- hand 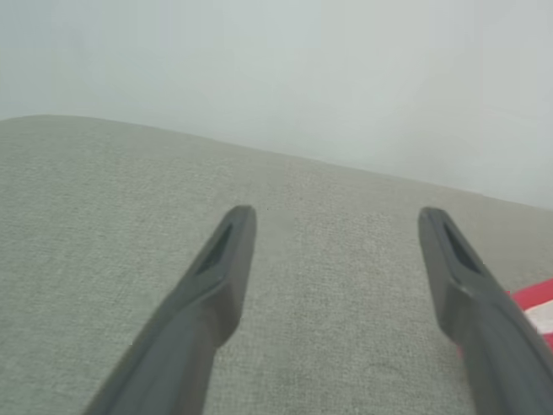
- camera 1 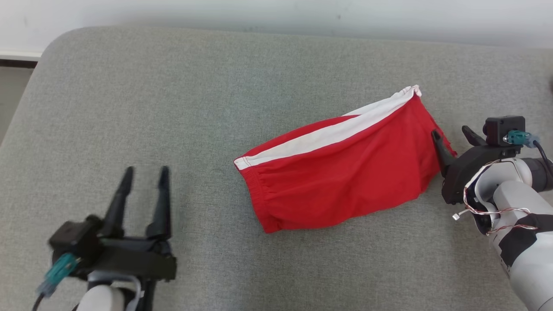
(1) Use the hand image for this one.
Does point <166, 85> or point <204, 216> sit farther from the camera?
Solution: point <166, 85>
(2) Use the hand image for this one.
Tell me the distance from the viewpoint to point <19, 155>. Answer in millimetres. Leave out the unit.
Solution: 354
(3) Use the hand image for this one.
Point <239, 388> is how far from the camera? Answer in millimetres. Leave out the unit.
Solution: 196
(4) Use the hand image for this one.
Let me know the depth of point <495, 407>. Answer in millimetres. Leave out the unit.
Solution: 65
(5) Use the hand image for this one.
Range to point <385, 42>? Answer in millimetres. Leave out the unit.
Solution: 521
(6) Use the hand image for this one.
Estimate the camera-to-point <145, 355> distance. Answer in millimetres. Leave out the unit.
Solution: 70
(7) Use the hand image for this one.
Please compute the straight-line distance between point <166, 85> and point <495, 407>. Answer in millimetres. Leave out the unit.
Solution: 585
